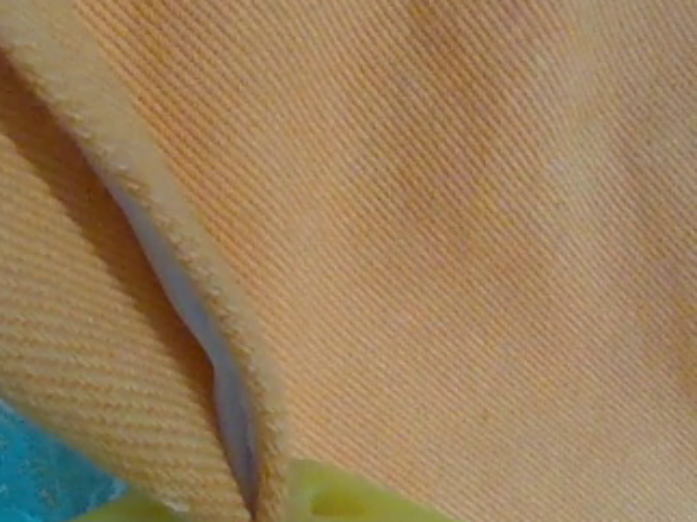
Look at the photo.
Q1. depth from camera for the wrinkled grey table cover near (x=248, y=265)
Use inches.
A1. No wrinkled grey table cover in this image.

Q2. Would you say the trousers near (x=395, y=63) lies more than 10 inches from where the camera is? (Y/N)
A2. N.

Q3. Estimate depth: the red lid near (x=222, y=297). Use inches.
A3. Can't see any red lid.

